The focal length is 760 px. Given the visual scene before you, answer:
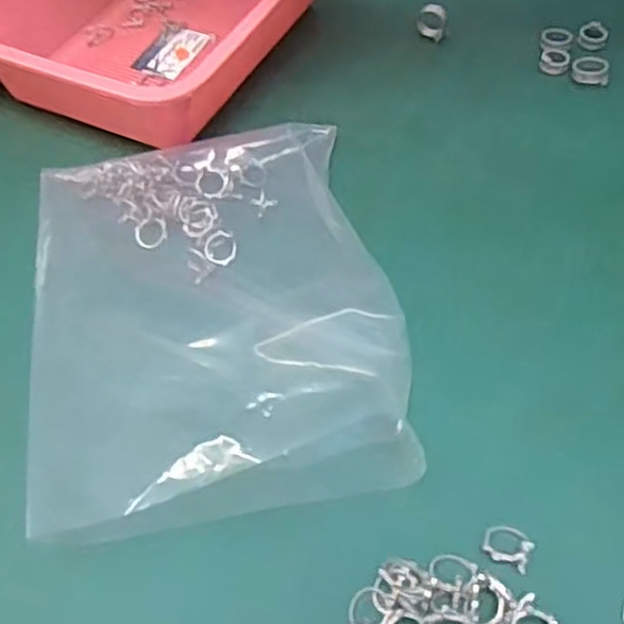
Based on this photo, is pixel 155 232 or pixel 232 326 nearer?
pixel 232 326

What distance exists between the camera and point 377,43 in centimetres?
64.1

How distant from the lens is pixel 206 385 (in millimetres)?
421

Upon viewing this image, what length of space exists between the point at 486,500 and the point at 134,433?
0.184 metres

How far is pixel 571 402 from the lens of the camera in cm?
43.9

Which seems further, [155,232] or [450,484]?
[155,232]

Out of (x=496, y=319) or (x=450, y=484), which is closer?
(x=450, y=484)

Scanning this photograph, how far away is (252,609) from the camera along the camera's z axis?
1.226ft

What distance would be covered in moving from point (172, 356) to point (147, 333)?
0.082 feet

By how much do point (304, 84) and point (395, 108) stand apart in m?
0.077

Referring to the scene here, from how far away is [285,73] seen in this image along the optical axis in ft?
2.010

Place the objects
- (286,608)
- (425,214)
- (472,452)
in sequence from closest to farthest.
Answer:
(286,608) < (472,452) < (425,214)

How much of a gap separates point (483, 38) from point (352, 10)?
0.119 meters

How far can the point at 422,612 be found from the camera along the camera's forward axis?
356 millimetres

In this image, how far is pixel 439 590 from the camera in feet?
1.188

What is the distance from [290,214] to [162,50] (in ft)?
0.736

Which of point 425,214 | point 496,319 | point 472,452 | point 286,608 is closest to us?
point 286,608

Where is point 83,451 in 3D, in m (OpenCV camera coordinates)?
(-0.114, 0.069, 0.377)

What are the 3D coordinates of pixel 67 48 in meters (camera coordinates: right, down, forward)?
(-0.209, -0.226, 0.624)

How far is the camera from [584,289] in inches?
18.97

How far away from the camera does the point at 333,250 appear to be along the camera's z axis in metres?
0.473

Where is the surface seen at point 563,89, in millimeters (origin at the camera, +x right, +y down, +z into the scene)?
(199, -176, 600)

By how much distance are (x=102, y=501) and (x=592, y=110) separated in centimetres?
45.8
